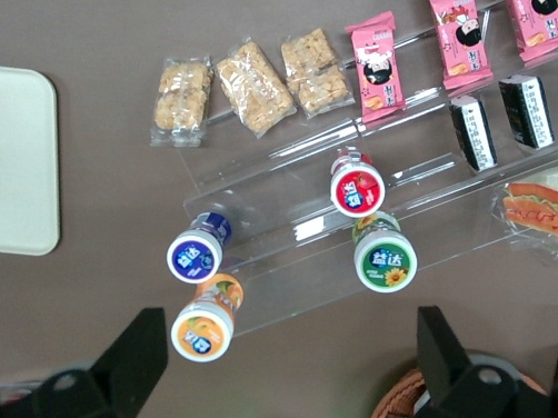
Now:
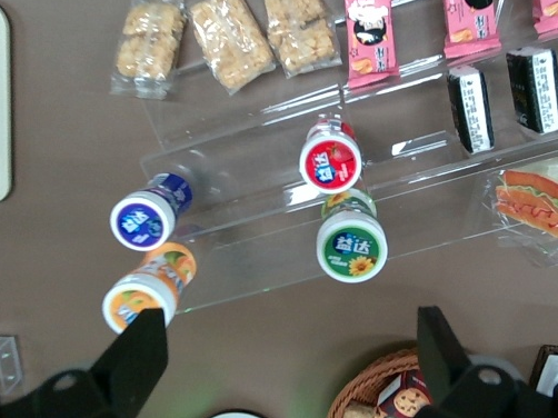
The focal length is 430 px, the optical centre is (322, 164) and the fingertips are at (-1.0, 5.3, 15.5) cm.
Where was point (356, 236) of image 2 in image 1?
[389, 250]
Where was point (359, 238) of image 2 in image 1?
[392, 252]
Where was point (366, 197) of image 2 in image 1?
[390, 217]
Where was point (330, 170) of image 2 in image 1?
[358, 196]
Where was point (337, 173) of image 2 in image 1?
[364, 199]
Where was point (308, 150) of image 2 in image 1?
[338, 181]
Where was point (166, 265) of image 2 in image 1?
[220, 293]
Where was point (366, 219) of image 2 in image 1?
[395, 236]
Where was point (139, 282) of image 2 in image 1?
[202, 309]
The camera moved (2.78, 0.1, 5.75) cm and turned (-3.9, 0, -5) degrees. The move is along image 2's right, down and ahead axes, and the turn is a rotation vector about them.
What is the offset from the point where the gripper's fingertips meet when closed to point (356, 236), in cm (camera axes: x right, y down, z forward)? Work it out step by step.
Same point in image 1: (389, 250)
Lens distortion: small
With the camera's turn undone = (389, 250) rotated by (3.9, 0, 5) degrees = (382, 225)
Parallax in x = 382 - 356 = 26 px
Pixels from centre = 382 - 322 = 60 px
Depth = (focal length * move right - pixels from centre * move ahead) / parallax = (430 * 2.78 - 60 * 5.75) / 26 = (1195.4 - 345) / 26 = 850.4 / 26 = 32.7 cm
Right of the camera = (x - centre x) * depth / focal length = (356 - 322) * 32.7 / 430 = 2.6 cm
Down from the camera = (y - centre y) * depth / focal length = (236 - 164) * 32.7 / 430 = 5.5 cm
From the fingertips = (right, down, depth) - fingertips = (2.6, 5.5, 32.7) - (-1.0, 5.3, 15.5) = (3.6, 0.2, 17.2) cm
Between the fingers? no
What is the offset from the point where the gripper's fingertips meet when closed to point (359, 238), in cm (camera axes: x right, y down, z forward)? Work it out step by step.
Same point in image 1: (392, 252)
Lens distortion: small
With the camera's turn undone = (392, 252) rotated by (3.9, 0, 5) degrees = (385, 228)
Parallax in x = 385 - 359 = 26 px
Pixels from centre = 385 - 322 = 63 px
Depth = (focal length * move right - pixels from centre * move ahead) / parallax = (430 * 2.78 - 63 * 5.75) / 26 = (1195.4 - 362.25) / 26 = 833.15 / 26 = 32.0 cm
Right of the camera = (x - centre x) * depth / focal length = (359 - 322) * 32.0 / 430 = 2.8 cm
Down from the camera = (y - centre y) * depth / focal length = (238 - 164) * 32.0 / 430 = 5.5 cm
From the fingertips = (right, down, depth) - fingertips = (2.8, 5.5, 32.0) - (-1.0, 5.3, 15.5) = (3.8, 0.2, 16.5) cm
Between the fingers? no
